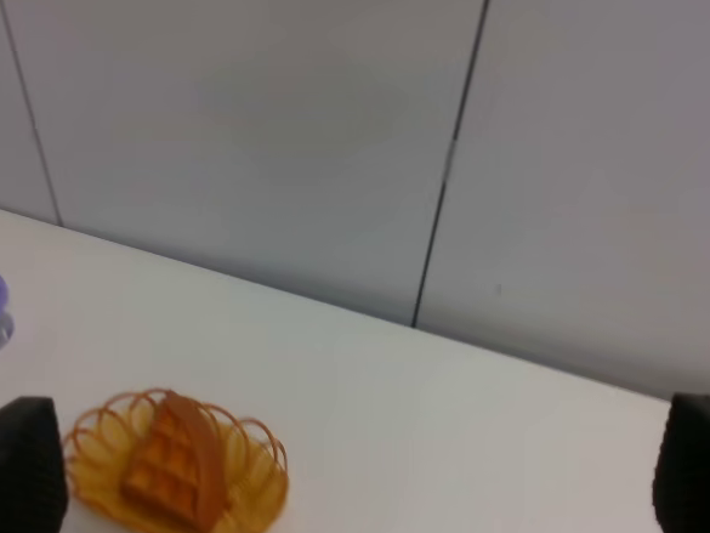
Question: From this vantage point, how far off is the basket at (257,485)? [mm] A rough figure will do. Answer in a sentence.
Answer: The depth is 582 mm.

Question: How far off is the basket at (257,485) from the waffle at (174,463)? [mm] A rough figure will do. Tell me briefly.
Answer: ~72 mm

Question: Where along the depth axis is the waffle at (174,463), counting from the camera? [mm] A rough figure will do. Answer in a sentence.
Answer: The waffle at (174,463) sits about 548 mm away.

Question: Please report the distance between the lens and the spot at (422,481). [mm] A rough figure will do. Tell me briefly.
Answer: About 630 mm from the camera.

